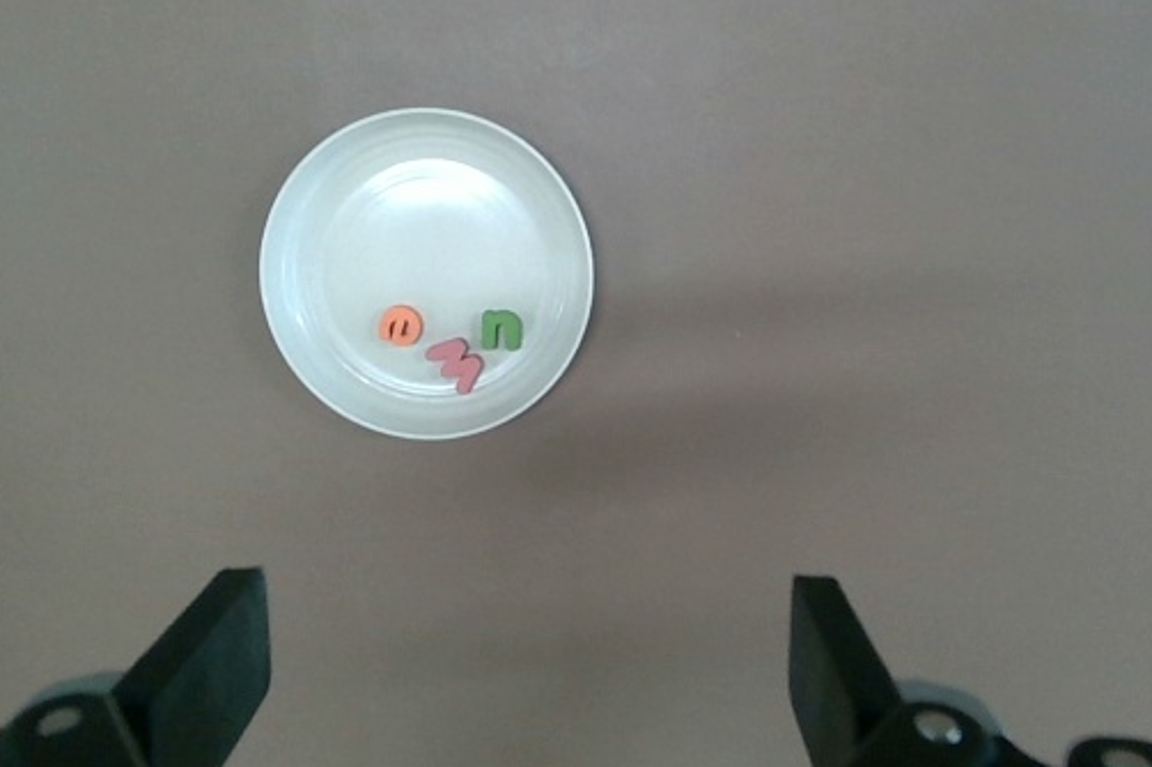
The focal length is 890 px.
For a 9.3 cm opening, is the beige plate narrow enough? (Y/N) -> N.
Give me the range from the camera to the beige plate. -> 54.0 cm.
